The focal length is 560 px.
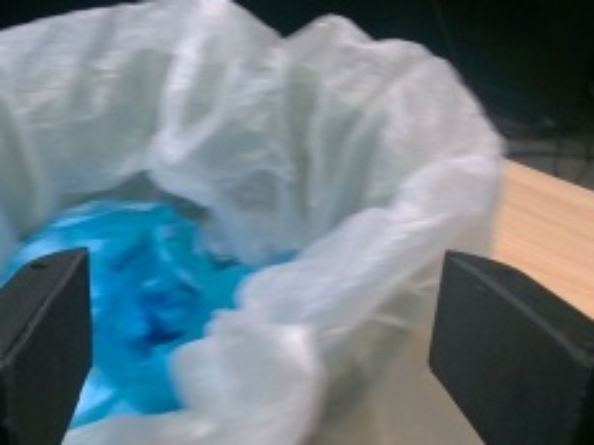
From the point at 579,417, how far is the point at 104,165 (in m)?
0.22

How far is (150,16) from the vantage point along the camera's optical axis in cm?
23.8

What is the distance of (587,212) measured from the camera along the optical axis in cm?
45.0

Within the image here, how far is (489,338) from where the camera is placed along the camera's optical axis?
9.1 cm

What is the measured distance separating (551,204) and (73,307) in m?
0.44

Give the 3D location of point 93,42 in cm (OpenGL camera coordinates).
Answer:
(-8.8, 7.8, -23.4)

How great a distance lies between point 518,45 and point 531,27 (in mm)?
51

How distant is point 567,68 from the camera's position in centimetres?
152.0

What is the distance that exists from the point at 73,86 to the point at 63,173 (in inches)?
1.53

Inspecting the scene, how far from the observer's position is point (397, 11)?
1403mm

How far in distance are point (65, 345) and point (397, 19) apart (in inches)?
57.25

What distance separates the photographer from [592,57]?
151.3 centimetres

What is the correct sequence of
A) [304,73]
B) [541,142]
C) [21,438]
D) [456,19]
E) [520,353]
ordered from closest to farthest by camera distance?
[21,438] → [520,353] → [304,73] → [456,19] → [541,142]

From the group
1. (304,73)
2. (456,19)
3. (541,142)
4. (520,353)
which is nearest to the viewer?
(520,353)

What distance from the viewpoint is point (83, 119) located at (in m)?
0.24

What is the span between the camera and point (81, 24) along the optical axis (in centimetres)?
23.3

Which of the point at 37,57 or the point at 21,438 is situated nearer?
the point at 21,438

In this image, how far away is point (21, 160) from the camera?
0.762ft

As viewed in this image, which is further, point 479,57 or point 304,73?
point 479,57

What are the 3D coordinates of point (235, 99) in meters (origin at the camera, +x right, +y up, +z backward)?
(-0.026, 0.050, -0.228)

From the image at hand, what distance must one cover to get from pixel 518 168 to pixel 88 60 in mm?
376

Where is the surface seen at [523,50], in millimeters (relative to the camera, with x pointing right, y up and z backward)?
(553, 428, -1515)

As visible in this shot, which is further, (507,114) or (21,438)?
(507,114)
